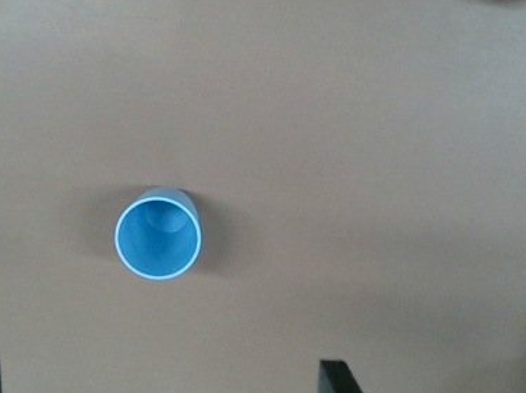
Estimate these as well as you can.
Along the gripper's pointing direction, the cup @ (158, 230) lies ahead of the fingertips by 432 mm.
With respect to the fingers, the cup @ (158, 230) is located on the left.
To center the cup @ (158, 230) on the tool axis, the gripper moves 31 mm to the left and 50 mm down.
